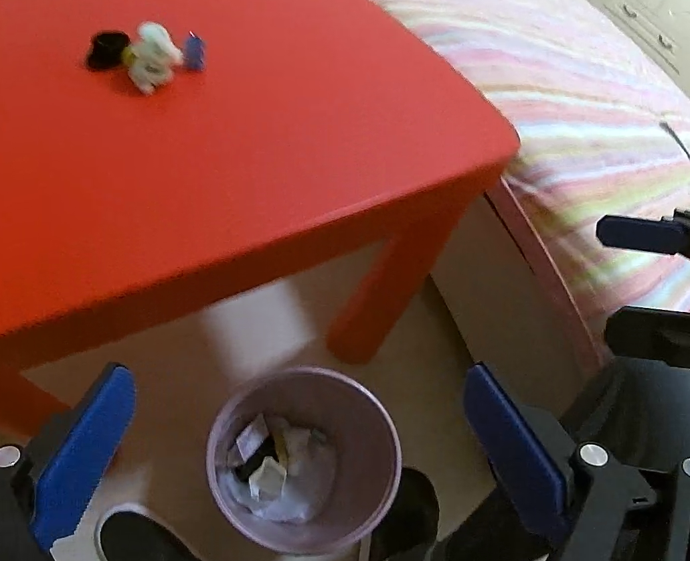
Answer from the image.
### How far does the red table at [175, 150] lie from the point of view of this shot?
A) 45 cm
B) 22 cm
B

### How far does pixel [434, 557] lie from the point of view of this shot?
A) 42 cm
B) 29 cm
A

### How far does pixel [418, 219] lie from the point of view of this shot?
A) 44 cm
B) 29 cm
B

